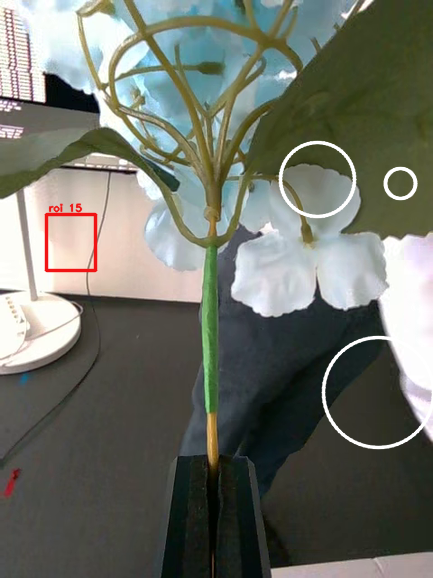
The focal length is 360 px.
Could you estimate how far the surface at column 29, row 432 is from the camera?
124cm
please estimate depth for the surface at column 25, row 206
154cm
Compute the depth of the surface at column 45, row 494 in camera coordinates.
107cm
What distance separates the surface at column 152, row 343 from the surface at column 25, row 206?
84cm
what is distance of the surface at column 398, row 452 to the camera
139cm
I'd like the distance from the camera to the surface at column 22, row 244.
163cm
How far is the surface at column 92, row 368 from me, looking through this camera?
154cm
